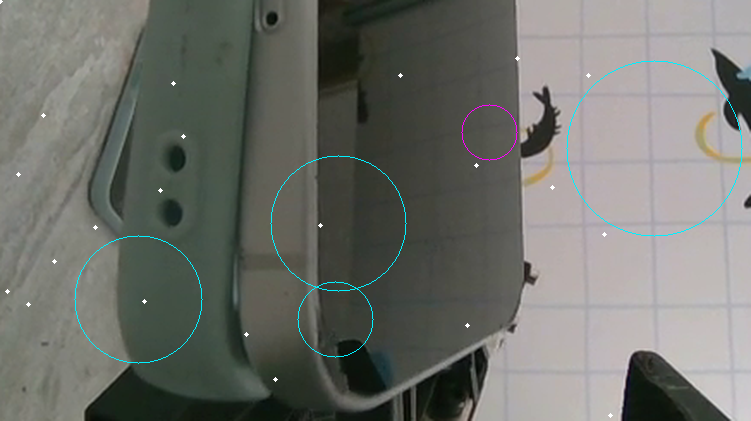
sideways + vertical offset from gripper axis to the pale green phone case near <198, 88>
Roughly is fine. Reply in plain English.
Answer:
Getting the TCP in line with the pale green phone case near <198, 88> takes 0.03 m left and 0.05 m up.
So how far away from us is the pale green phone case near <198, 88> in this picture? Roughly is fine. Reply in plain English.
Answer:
In camera coordinates, the pale green phone case near <198, 88> has a depth of 0.06 m.
